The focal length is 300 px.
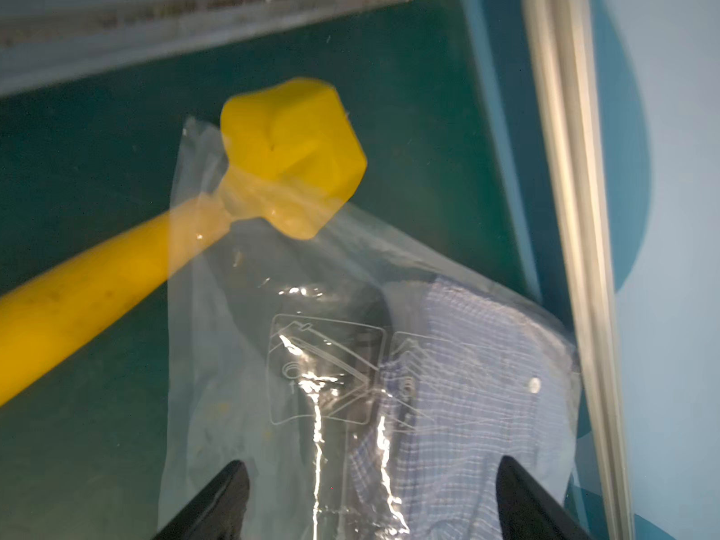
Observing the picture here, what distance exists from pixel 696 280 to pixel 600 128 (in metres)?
0.16

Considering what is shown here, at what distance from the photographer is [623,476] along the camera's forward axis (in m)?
0.41

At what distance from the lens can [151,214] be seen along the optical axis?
13.5 centimetres

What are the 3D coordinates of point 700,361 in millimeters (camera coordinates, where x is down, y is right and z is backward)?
(91, 363, -303)

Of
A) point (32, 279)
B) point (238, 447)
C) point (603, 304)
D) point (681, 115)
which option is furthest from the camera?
point (603, 304)

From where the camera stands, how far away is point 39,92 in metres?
0.11

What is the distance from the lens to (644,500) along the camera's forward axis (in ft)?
1.52

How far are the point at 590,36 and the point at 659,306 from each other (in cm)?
25.7

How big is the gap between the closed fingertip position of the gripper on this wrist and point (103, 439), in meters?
0.12

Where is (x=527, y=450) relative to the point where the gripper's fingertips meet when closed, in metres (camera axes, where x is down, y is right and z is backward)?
(0.093, 0.139, -0.156)

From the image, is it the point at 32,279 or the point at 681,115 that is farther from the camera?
the point at 681,115

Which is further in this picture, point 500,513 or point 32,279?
point 32,279

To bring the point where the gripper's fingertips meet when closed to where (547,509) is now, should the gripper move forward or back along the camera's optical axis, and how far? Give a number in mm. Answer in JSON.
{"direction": "back", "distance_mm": 27}

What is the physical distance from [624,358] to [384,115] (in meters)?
0.40

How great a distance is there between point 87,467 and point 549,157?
34.0 cm

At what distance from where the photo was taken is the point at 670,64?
207 millimetres

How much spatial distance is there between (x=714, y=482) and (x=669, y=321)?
0.836 feet

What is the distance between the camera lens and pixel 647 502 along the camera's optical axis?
462 millimetres

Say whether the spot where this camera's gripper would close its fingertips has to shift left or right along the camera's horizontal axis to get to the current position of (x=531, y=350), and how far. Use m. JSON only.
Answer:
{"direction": "right", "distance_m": 0.143}

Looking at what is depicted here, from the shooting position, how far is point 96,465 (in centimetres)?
12.6

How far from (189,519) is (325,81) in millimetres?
198

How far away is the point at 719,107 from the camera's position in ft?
0.66

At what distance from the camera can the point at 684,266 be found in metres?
0.27

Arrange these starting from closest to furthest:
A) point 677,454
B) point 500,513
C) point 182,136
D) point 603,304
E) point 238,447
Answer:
1. point 500,513
2. point 182,136
3. point 238,447
4. point 603,304
5. point 677,454

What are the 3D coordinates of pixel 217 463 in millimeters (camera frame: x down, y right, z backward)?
(91, -71, -154)

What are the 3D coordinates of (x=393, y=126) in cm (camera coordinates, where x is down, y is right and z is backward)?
(-9.8, 2.5, -22.1)

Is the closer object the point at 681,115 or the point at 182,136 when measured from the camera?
the point at 182,136
